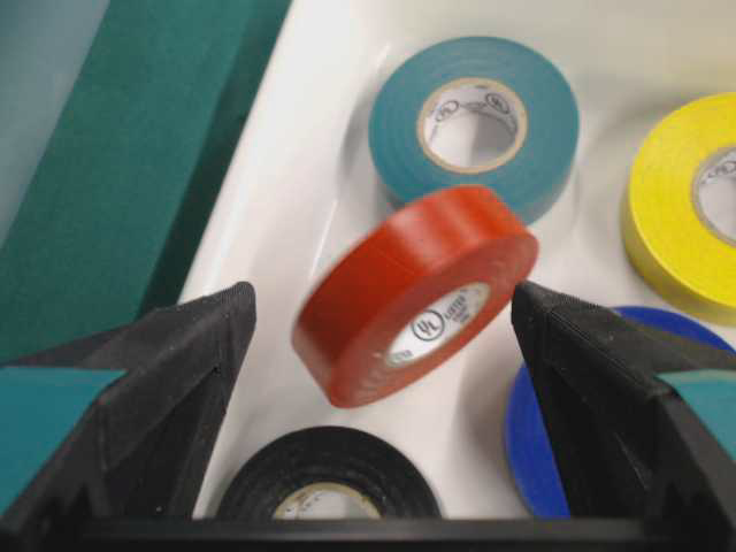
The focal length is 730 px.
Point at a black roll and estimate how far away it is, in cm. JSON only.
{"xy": [327, 489], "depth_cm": 21.4}
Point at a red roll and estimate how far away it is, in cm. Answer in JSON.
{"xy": [413, 292], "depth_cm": 16.1}
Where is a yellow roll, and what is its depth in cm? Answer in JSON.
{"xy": [690, 219], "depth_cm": 22.2}
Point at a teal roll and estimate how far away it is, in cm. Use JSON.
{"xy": [472, 121], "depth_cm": 26.0}
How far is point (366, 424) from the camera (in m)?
0.236
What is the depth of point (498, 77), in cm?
24.8
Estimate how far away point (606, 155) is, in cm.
25.3
